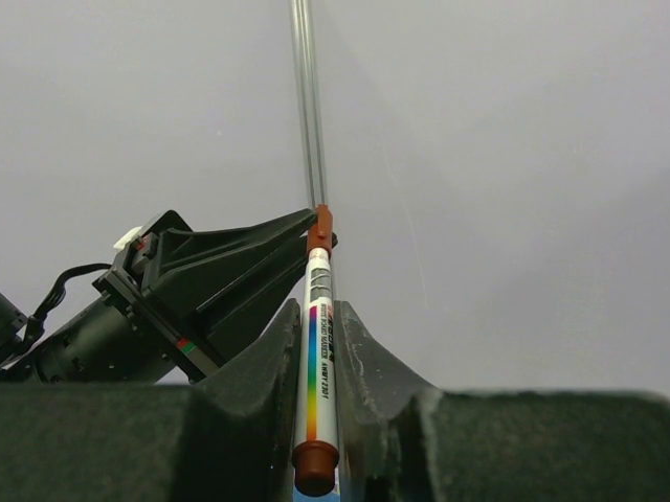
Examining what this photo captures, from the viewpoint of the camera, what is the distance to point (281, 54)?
2.883ft

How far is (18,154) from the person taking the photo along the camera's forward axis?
575 millimetres

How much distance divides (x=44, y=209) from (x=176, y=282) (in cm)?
50.0

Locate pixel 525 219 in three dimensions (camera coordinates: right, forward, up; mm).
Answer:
(290, 702, 49)

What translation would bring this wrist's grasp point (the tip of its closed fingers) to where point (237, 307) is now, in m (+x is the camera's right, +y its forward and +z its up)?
(-0.042, 0.071, -0.008)

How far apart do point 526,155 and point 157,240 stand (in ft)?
1.936

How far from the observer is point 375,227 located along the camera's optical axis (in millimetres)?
883

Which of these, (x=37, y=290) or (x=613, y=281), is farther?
(x=613, y=281)

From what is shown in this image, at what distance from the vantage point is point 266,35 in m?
0.857

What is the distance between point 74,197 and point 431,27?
0.608m

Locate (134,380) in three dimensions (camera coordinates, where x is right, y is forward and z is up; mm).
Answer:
(-108, 237, -69)

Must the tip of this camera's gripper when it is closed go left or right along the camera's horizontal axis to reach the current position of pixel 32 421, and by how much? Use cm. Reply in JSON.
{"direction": "left", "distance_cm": 1.6}

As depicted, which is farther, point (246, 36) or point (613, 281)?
point (246, 36)

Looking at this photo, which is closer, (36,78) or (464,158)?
(36,78)

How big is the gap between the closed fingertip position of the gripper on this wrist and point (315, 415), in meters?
0.051

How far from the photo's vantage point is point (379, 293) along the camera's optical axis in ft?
2.963

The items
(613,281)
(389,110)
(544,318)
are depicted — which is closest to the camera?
(613,281)

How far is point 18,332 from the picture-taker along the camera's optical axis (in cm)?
23.3

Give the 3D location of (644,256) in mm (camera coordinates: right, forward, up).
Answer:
(411, 611, -8)

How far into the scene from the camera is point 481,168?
0.731 metres

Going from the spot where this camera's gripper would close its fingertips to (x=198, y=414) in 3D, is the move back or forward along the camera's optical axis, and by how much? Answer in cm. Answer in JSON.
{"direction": "back", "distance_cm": 11.0}

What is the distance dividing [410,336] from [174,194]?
503mm

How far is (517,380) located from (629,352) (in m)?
0.173

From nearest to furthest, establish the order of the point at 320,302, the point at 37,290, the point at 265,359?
the point at 265,359, the point at 320,302, the point at 37,290

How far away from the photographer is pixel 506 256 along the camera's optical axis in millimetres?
729

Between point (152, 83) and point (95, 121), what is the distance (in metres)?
0.116

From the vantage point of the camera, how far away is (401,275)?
0.864 metres
